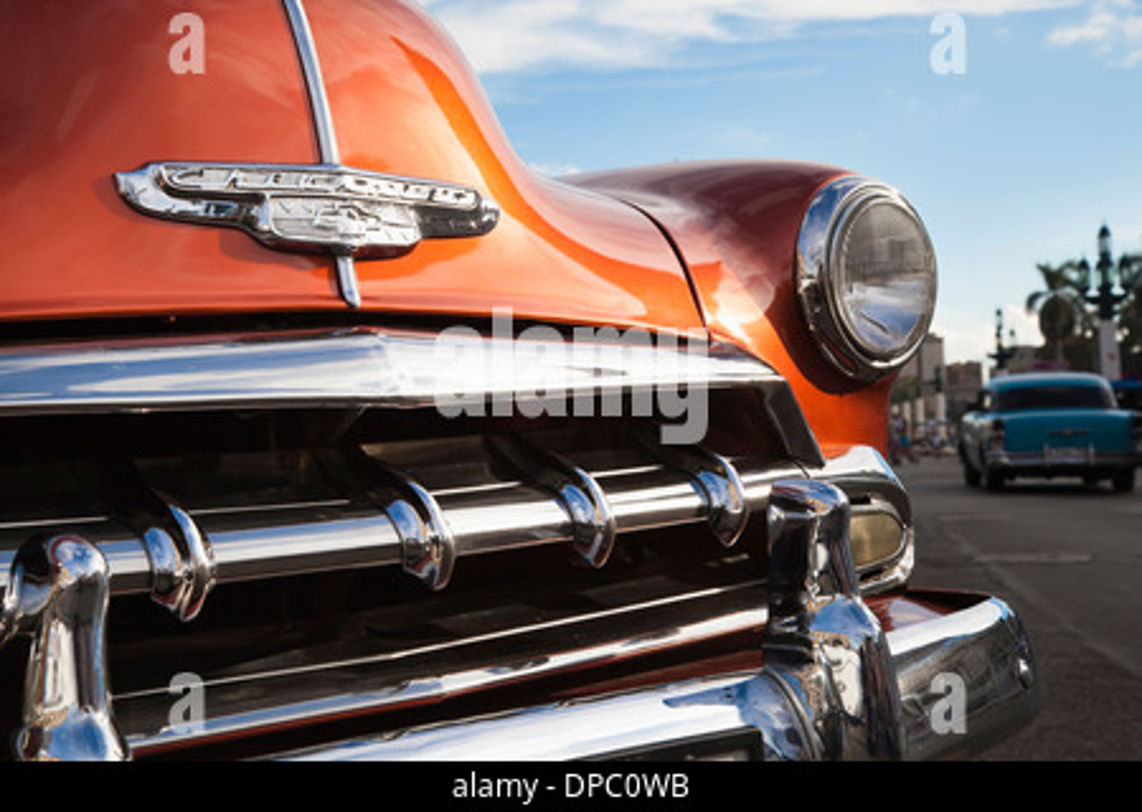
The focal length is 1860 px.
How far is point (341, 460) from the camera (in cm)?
160.4
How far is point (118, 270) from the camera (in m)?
1.48
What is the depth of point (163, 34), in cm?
158.0
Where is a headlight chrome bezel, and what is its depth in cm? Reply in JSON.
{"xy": [831, 277], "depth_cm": 189.8}
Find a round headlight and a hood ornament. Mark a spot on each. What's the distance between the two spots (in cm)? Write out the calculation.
Round headlight: pixel (866, 277), depth: about 191.9 cm
Hood ornament: pixel (313, 209), depth: about 154.7 cm
Difference in the image plane: about 52.1 cm
Depth difference = 191.9 - 154.7 = 37.2 cm
Straight-line distance = sqrt(difference in the image plane^2 + depth difference^2) = sqrt(52.1^2 + 37.2^2) = 64.0 cm
